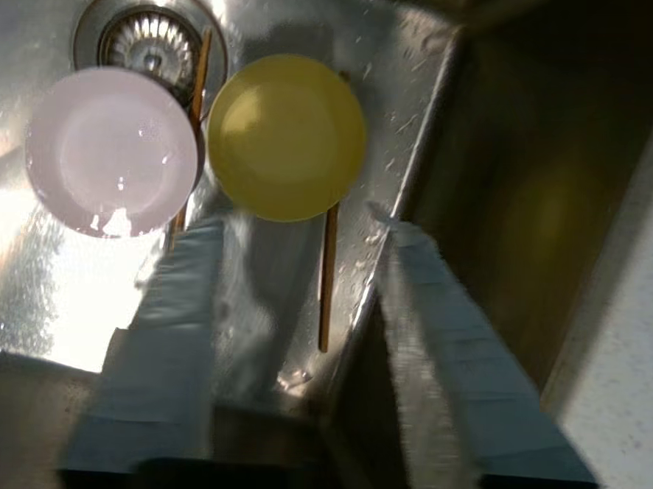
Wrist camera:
the pink bowl at x=113, y=150 span across	5 inches
camera depth of the yellow-green bowl at x=288, y=136	14 inches
